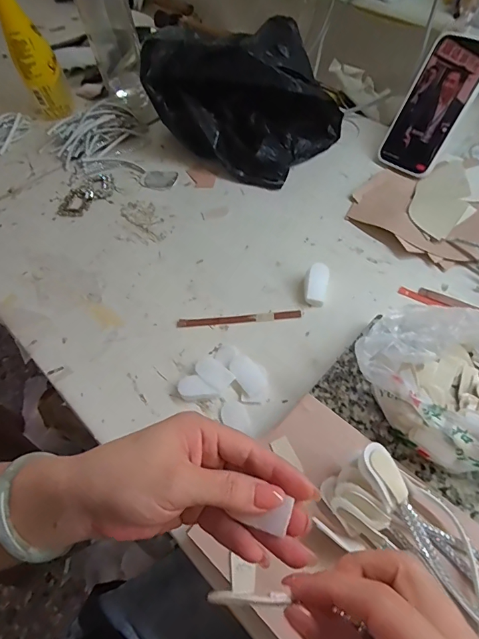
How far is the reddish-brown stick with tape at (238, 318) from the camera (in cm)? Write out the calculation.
Opposite edges: (176, 324), (301, 314)
Actual span ≈ 14.3 cm
Span in pixels = √((301 − 176)² + (324 − 314)²) = 125 px
Focal length ≈ 400 px
Depth = focal length × actual span / span in pixels = 400 × 14.3 / 125 = 45.8 cm
